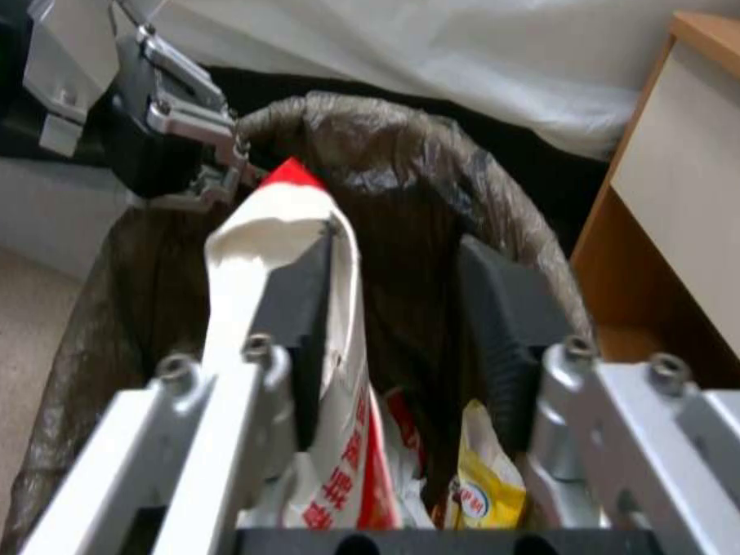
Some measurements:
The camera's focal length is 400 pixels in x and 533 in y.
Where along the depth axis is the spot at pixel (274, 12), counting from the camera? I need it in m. 0.421 m
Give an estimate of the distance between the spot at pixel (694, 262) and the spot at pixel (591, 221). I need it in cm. 15.9 cm
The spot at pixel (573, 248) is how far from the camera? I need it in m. 0.637 m
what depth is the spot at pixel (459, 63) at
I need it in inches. 18.0 in
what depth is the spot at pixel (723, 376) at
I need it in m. 0.605 m
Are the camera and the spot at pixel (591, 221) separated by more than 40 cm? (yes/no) Yes
